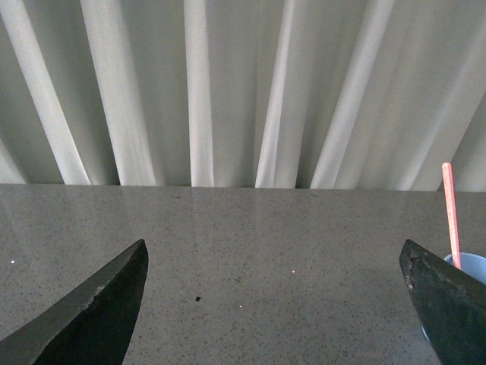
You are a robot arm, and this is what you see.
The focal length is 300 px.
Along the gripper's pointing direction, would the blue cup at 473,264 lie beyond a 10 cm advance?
Yes.
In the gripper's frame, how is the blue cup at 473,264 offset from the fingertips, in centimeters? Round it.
Right 24 cm, down 16 cm, forward 16 cm.
